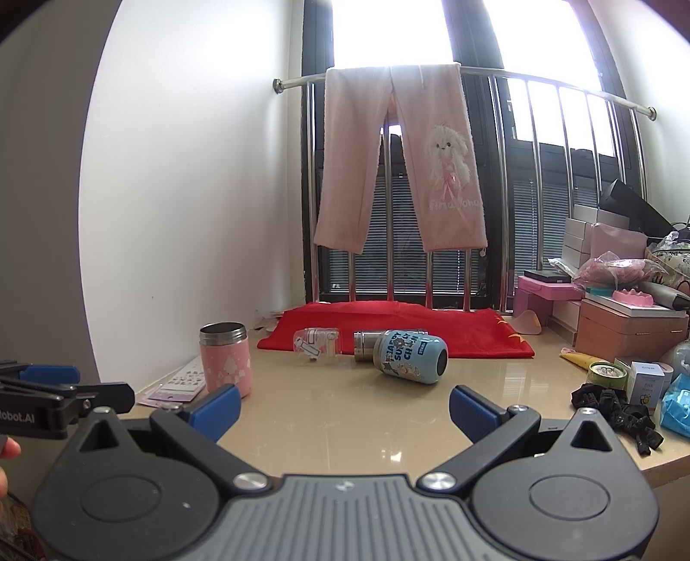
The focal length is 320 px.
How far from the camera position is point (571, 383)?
471mm

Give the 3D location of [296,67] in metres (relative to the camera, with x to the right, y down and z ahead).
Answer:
(-0.213, -0.994, 1.033)

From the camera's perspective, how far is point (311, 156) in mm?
1013

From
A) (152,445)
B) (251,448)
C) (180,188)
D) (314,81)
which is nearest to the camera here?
(152,445)

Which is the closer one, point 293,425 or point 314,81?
point 293,425

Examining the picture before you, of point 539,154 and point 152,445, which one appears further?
point 539,154

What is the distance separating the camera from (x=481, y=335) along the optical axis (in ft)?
2.521

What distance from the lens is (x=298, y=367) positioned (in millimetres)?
633

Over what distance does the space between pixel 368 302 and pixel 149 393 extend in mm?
711

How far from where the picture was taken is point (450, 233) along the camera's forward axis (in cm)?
89.4

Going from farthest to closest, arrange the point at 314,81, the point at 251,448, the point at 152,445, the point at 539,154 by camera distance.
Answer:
the point at 314,81
the point at 539,154
the point at 251,448
the point at 152,445

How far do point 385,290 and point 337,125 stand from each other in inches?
23.06

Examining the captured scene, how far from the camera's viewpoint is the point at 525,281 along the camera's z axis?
2.901 feet

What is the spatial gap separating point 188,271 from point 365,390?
18.09 inches

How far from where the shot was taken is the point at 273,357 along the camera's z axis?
2.267 feet

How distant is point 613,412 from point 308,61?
4.795ft

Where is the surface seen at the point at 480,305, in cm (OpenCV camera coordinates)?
(47.8, -1.6, 108.8)

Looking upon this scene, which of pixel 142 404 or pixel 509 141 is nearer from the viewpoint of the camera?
pixel 142 404

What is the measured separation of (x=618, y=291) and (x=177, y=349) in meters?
0.957

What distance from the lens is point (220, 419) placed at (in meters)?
0.111

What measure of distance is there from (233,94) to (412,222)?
705 millimetres

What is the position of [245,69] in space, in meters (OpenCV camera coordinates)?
(-0.316, -0.740, 0.747)

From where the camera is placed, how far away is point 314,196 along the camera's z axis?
41.59 inches
